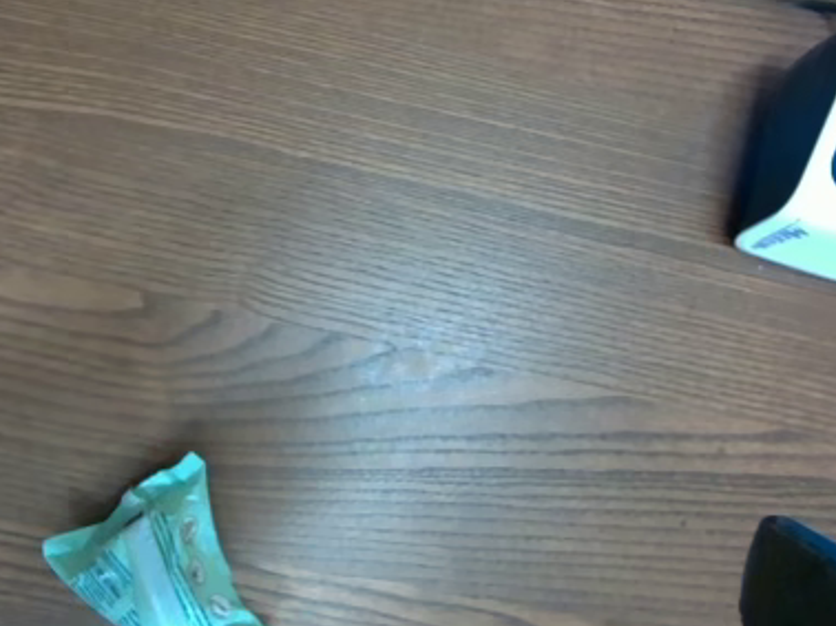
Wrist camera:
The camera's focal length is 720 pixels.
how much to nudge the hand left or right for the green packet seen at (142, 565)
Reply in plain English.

The lateral shift required before the jaws line up with the green packet seen at (142, 565) is 9.2cm to the left.

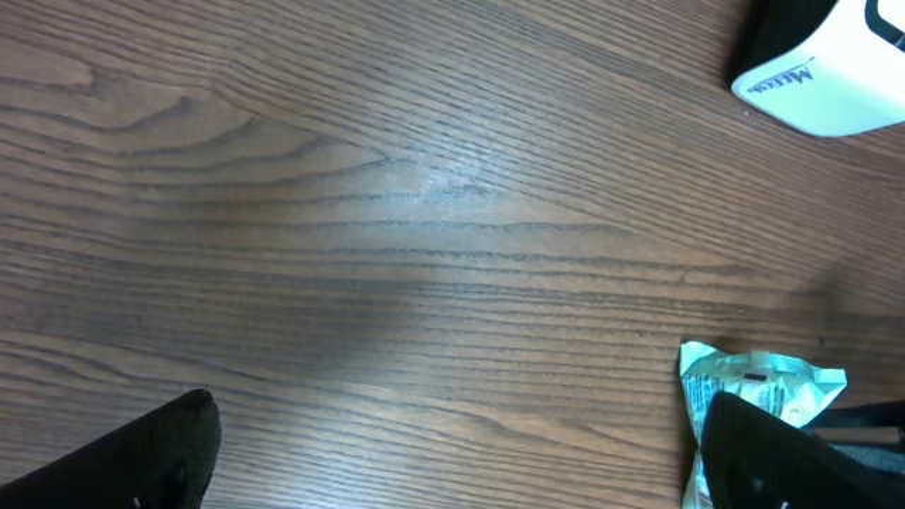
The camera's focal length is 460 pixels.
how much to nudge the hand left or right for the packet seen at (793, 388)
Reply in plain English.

The lateral shift required before the jaws line up with the packet seen at (793, 388) is 19.2cm to the right.

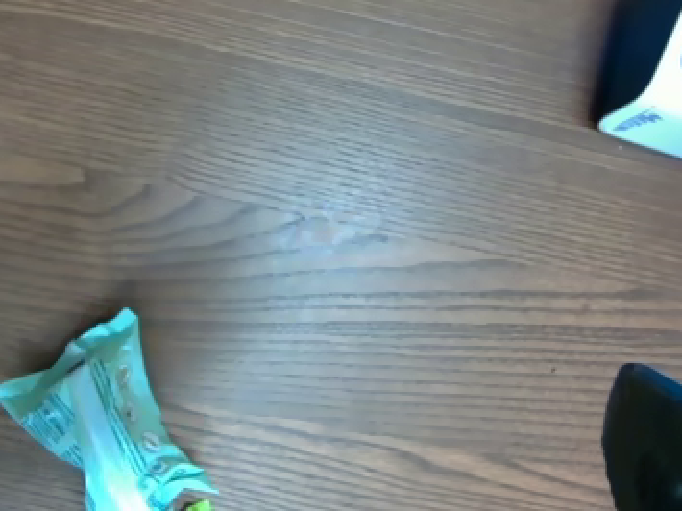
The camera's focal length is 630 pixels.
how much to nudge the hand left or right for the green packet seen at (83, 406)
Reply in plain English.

The lateral shift required before the jaws line up with the green packet seen at (83, 406) is 9.2cm to the left.

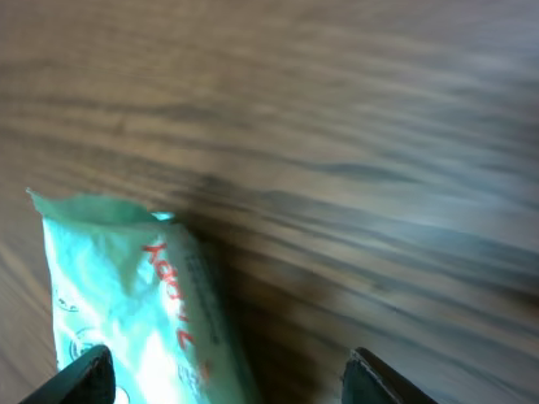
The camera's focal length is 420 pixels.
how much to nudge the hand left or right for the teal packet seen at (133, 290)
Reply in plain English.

The lateral shift required before the jaws line up with the teal packet seen at (133, 290) is 2.9cm to the left.

